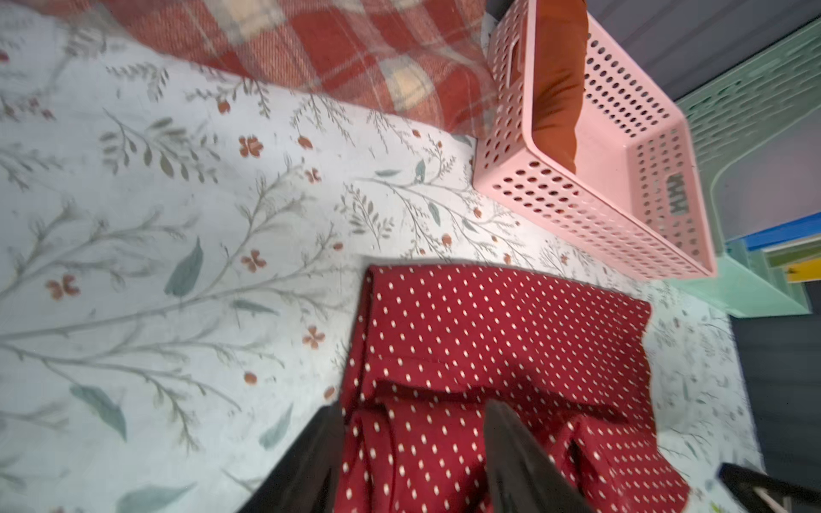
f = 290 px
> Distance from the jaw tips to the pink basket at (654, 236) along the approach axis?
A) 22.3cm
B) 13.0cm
A)
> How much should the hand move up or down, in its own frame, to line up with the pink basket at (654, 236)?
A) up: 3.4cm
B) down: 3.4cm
B)
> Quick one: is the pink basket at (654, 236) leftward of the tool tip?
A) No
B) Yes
A)
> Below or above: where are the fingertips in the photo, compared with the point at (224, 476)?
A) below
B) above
B)
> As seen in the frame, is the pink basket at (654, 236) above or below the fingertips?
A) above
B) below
A)
